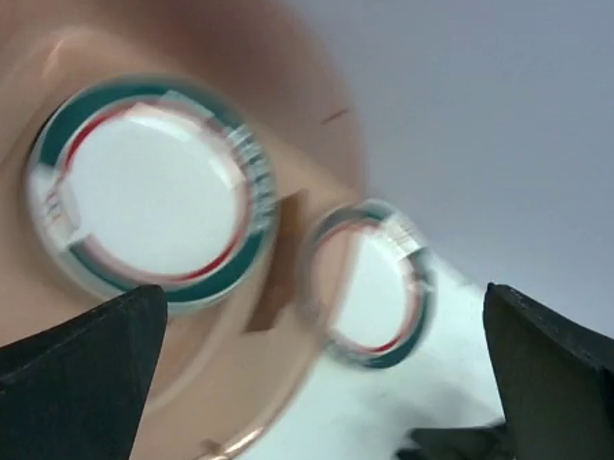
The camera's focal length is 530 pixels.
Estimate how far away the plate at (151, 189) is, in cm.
41.8
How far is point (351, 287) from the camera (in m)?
0.592
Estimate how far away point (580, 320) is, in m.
0.722
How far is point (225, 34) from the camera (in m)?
0.468
